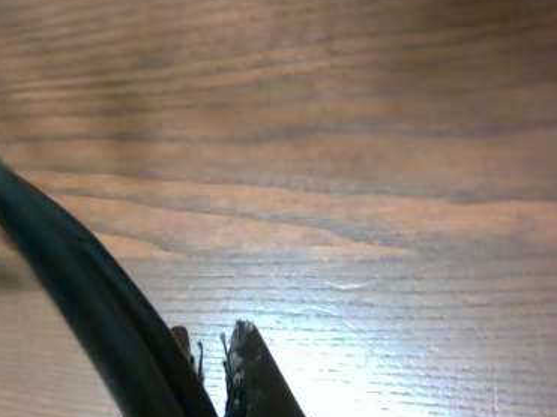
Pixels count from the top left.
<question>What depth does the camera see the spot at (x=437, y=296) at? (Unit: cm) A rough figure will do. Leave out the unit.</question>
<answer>21</answer>
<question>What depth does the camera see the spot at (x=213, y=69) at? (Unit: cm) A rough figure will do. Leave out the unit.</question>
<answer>22</answer>
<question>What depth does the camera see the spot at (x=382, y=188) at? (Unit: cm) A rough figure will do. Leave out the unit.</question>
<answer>21</answer>
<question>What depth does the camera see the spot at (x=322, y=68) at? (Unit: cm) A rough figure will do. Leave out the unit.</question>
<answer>21</answer>
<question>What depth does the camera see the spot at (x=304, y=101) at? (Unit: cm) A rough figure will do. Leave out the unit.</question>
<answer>21</answer>
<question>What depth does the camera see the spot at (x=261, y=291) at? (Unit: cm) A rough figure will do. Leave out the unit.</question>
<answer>22</answer>
